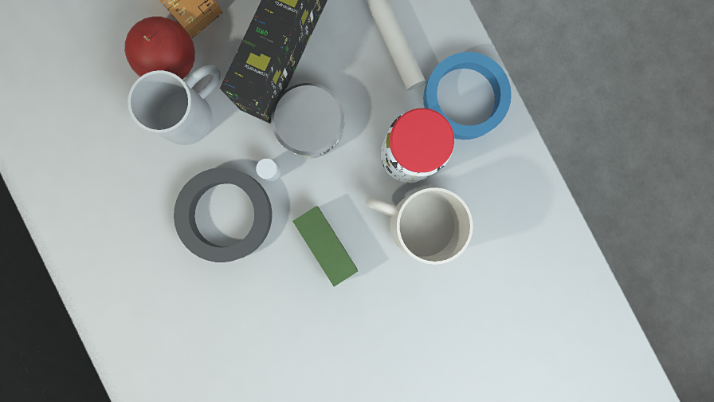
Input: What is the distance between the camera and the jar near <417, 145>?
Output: Approx. 49.9cm.
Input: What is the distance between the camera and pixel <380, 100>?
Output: Approx. 61.4cm.
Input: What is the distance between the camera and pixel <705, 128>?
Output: Approx. 151.7cm.
